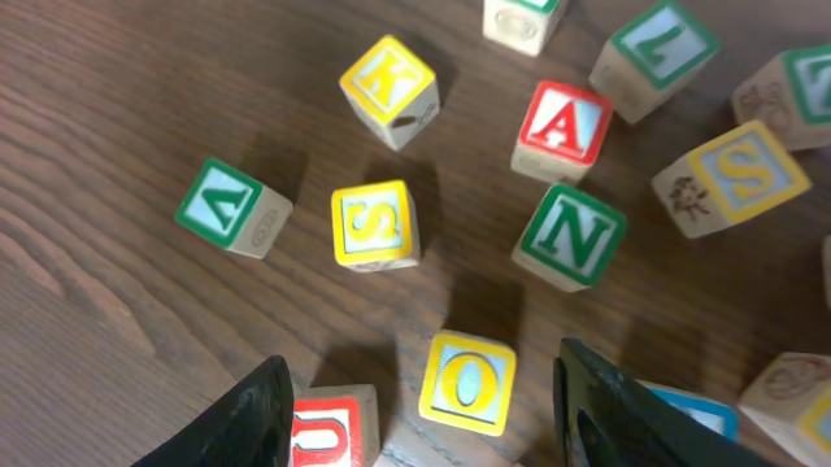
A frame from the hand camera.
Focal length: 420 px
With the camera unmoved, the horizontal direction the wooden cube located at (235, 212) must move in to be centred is right.
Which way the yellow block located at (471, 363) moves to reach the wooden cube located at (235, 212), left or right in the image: left.
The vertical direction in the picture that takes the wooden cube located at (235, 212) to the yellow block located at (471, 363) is down.
